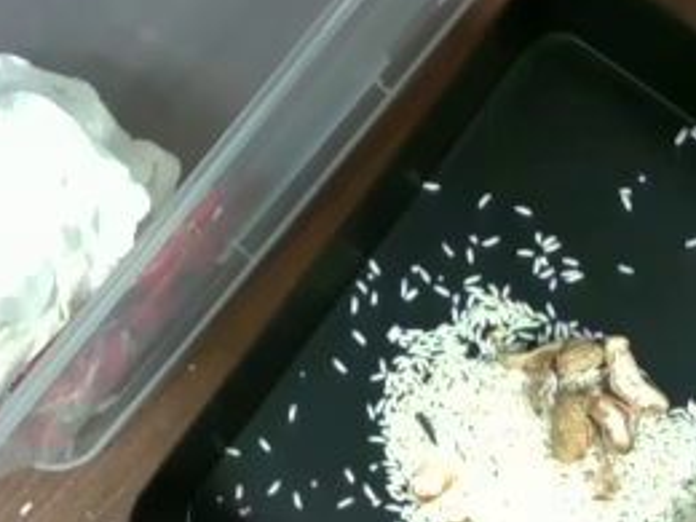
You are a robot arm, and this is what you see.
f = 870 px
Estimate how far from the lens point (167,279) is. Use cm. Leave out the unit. 29.0
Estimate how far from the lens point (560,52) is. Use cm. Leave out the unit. 34.2
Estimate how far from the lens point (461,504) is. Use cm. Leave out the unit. 32.1
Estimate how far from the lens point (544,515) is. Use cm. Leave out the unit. 31.7
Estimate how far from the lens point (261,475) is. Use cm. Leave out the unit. 33.3
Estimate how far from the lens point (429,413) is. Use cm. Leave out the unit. 32.8
